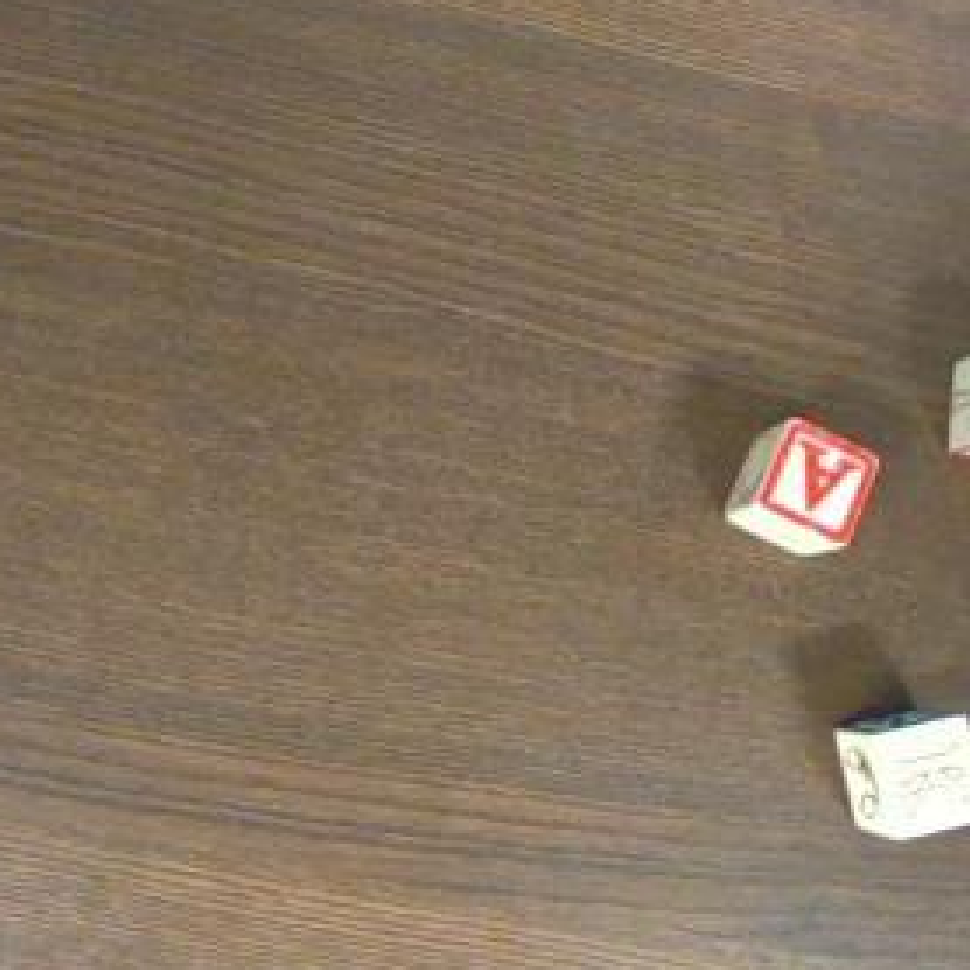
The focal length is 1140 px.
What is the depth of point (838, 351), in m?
0.374
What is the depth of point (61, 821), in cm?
32.8
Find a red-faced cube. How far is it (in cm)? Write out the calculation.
Position in the image: (800, 499)
Opposite edges: (744, 462), (859, 513)
Size in the image = √((859 - 744)² + (513 - 462)²) = 126 px
Real size ≈ 3.7 cm
Distance = focal length × real size / size in the image = 1140 × 3.7 / 126 = 33.5 cm
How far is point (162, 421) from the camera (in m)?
0.348
